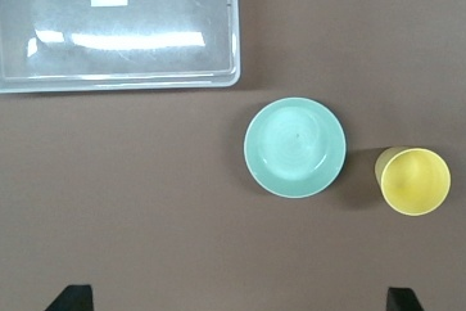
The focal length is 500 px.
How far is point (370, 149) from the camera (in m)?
0.635
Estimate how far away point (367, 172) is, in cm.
63.9
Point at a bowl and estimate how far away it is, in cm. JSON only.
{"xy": [294, 148], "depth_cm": 63.6}
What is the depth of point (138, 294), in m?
0.655
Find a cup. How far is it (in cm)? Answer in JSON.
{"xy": [414, 183], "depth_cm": 61.0}
